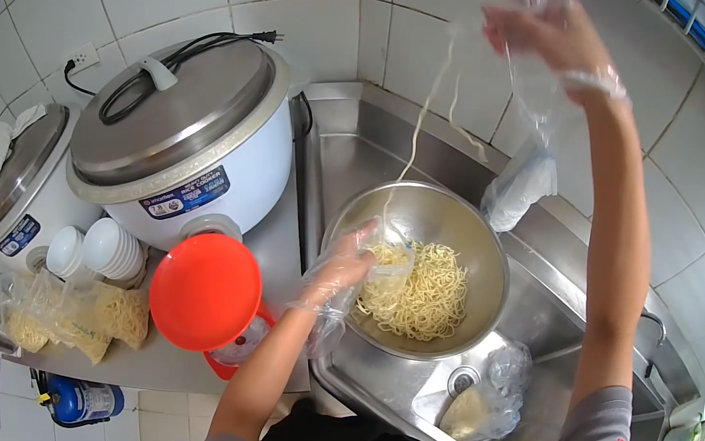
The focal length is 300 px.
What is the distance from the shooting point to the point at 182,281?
33.0 centimetres

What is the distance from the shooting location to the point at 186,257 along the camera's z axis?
34.3 centimetres

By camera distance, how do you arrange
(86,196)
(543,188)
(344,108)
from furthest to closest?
(344,108) > (543,188) > (86,196)

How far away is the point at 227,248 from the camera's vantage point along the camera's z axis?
36.6 centimetres

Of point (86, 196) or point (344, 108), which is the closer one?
point (86, 196)

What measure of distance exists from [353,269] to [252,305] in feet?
0.45

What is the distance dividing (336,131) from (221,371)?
0.68 m

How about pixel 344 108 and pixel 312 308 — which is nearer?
pixel 312 308

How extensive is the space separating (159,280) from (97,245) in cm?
26.3

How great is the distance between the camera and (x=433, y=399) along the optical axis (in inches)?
30.76

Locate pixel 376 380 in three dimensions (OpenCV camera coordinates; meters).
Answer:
(0.052, 0.304, 0.519)

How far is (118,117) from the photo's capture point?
337 millimetres

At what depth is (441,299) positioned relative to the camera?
0.58 meters

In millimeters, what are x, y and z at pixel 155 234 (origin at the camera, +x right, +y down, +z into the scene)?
(-388, 20, 505)

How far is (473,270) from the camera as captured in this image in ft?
2.01

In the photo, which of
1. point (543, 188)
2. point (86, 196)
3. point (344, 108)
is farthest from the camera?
point (344, 108)

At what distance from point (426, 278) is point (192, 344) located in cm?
44.5

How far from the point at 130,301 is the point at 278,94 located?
44.6 cm

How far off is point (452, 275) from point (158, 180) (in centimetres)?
56.1

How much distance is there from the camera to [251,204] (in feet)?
1.70

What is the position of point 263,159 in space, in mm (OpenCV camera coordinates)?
(-152, -108, 502)

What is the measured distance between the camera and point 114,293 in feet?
1.40
